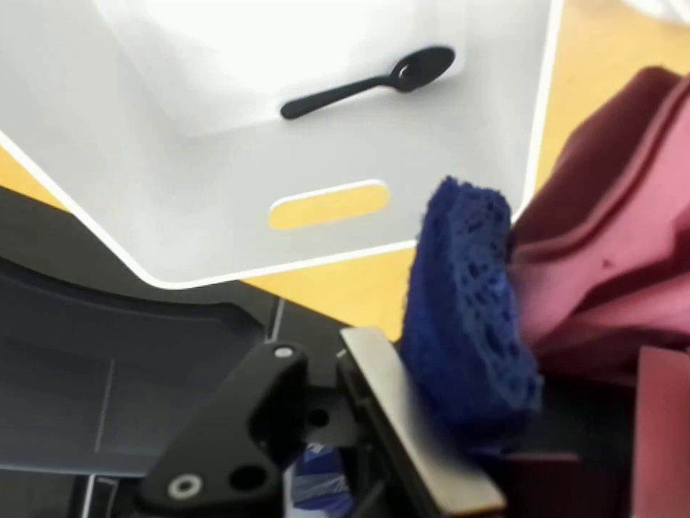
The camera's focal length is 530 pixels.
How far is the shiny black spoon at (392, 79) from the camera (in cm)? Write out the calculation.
Real size ≈ 15.4 cm
Edges: (292, 119), (454, 55)
Size in the image = √((454 - 292)² + (119 - 55)²) = 174 px
Depth = focal length · real size / size in the image = 530 · 15.4 / 174 = 46.9 cm
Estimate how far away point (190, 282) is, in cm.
42.4
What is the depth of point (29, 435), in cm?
76.9
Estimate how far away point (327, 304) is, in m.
0.827
